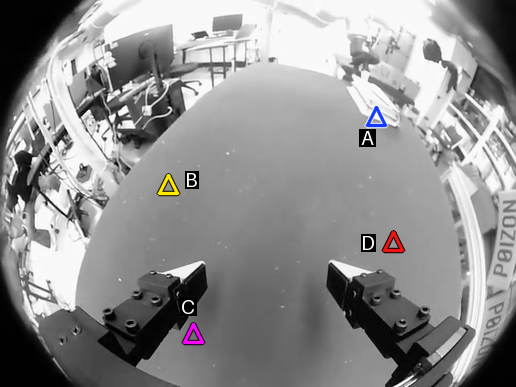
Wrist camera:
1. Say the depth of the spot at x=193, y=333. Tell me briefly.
The depth of the spot at x=193, y=333 is 11.8 cm.
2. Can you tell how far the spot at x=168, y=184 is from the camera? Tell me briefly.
Measured from the camera, the spot at x=168, y=184 is 20.1 cm away.
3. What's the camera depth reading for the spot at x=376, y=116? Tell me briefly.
The range from the camera to the spot at x=376, y=116 is 37.6 cm.
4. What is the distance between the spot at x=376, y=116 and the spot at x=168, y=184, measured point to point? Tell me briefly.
As the crow flies, the spot at x=376, y=116 to the spot at x=168, y=184 is 53.1 cm.
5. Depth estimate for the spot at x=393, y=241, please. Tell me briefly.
Looking through the camera, the spot at x=393, y=241 is about 18.9 cm away.
